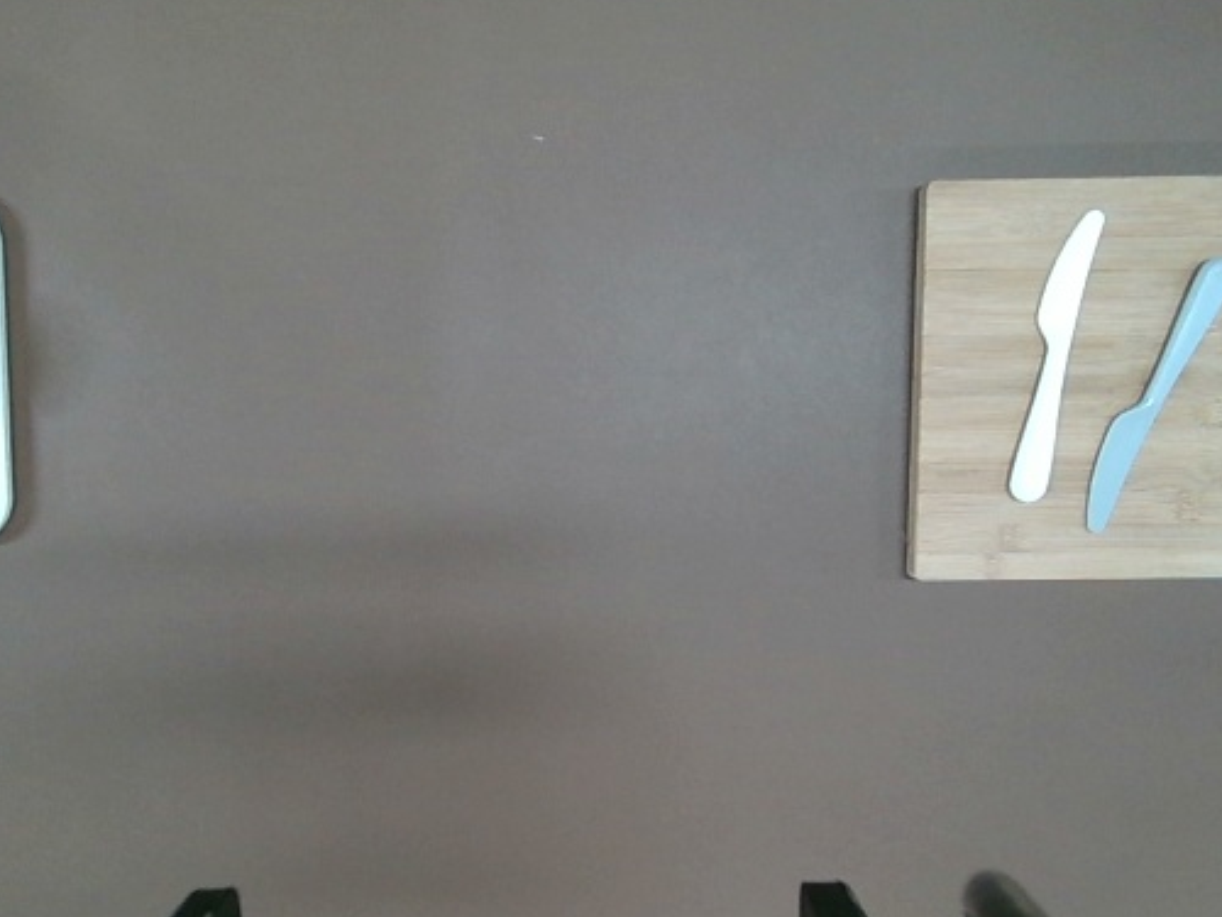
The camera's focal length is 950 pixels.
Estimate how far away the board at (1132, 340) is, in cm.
56.6
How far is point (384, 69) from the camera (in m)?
0.560
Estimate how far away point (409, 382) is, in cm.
58.6
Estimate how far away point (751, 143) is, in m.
0.562
